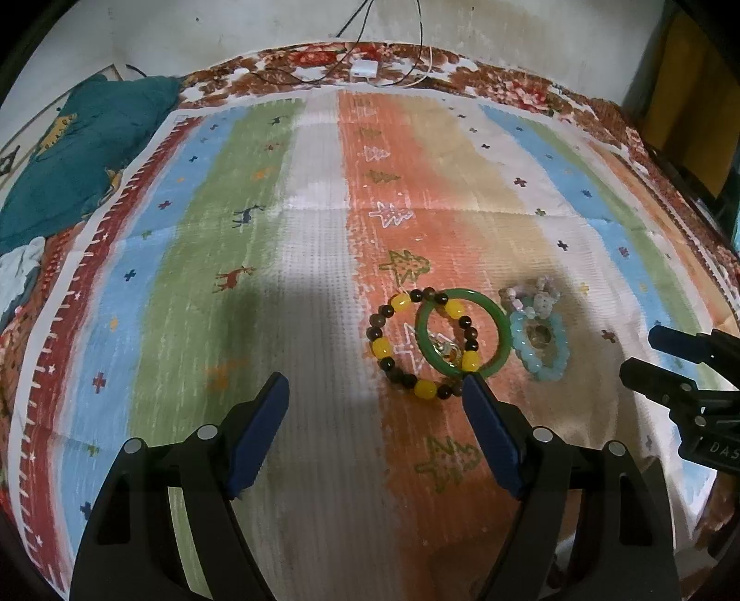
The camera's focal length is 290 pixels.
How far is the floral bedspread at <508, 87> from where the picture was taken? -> 23.3 inches.
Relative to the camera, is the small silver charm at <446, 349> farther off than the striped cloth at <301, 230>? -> No.
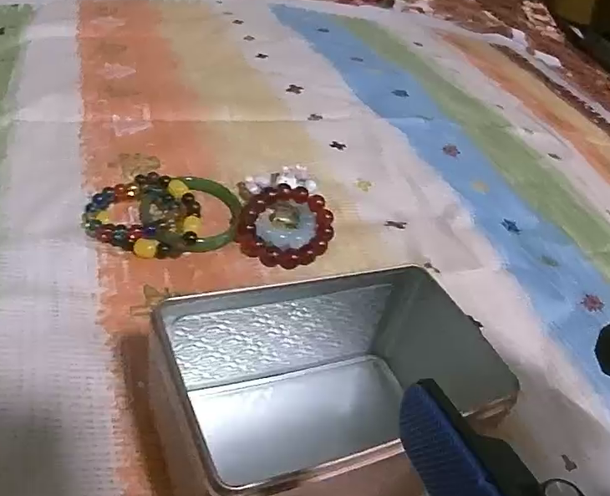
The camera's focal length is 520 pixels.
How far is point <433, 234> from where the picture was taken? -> 16.0 inches.
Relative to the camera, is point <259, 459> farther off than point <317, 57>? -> No.
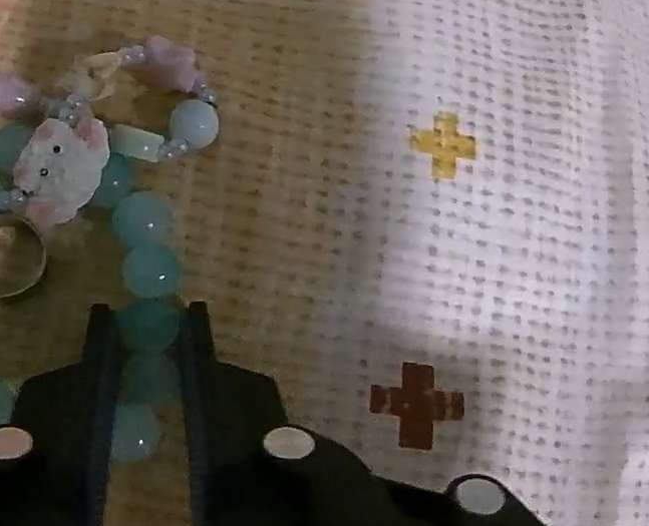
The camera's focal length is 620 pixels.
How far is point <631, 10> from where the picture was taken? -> 6.4 inches.
